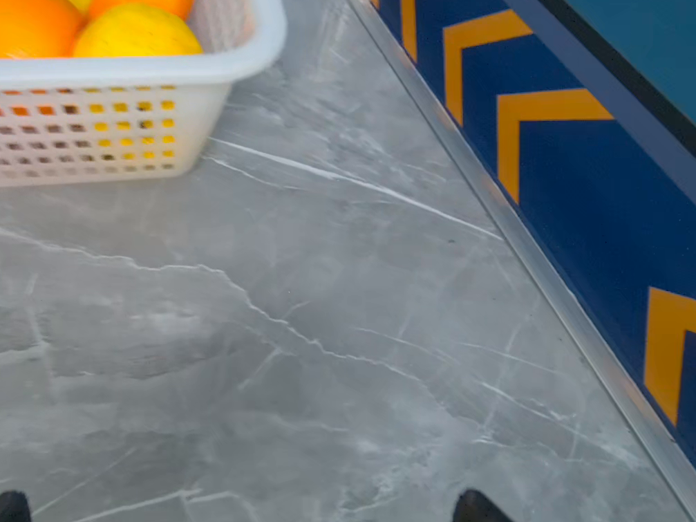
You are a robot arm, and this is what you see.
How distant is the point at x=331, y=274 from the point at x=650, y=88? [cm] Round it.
That's roughly 21 cm.

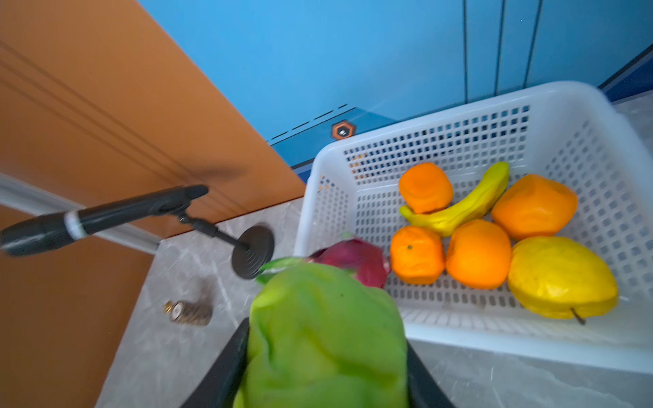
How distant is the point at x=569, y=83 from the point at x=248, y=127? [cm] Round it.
That's roughly 43 cm.

